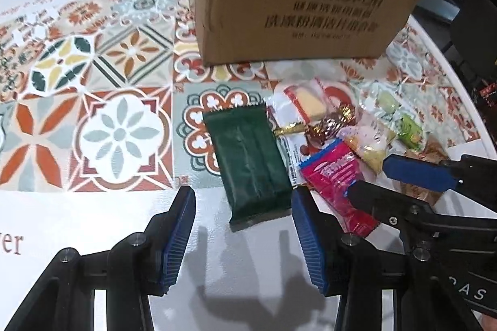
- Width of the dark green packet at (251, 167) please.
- Just about 4.6 cm.
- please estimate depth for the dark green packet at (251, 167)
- About 17.6 cm.
